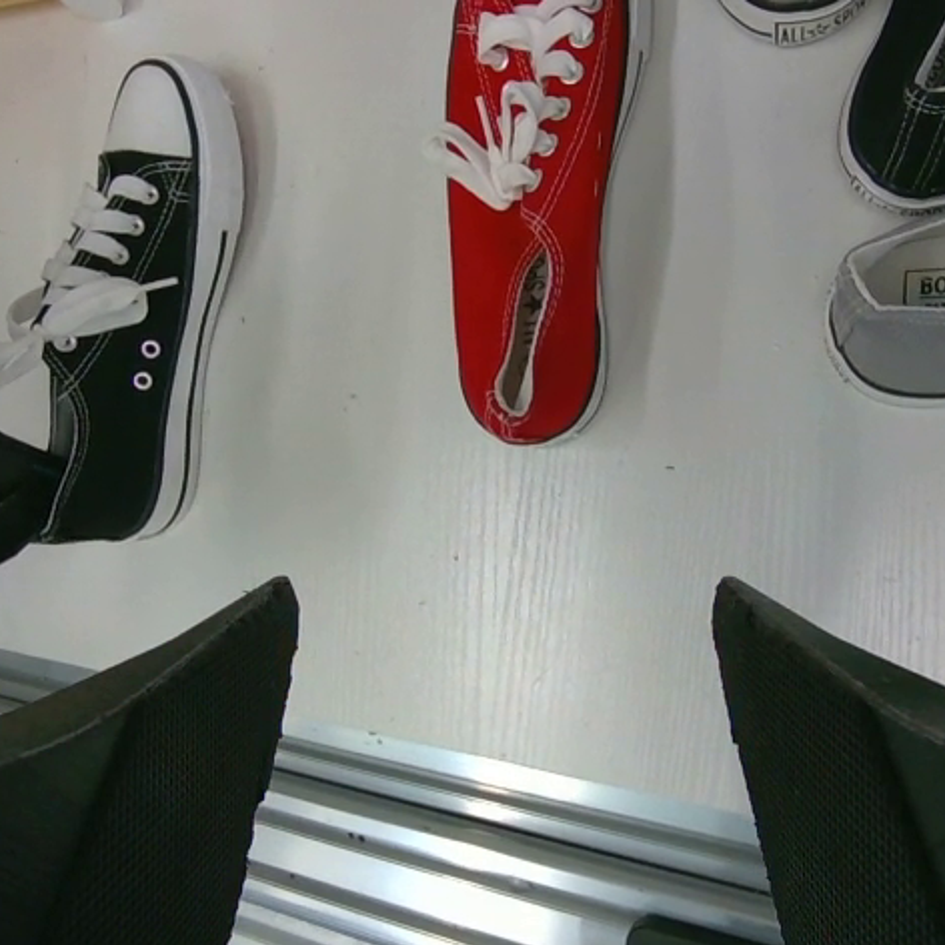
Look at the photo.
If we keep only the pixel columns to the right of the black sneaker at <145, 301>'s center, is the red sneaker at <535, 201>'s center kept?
Yes
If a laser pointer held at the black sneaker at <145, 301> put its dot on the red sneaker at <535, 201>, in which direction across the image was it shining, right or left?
Right
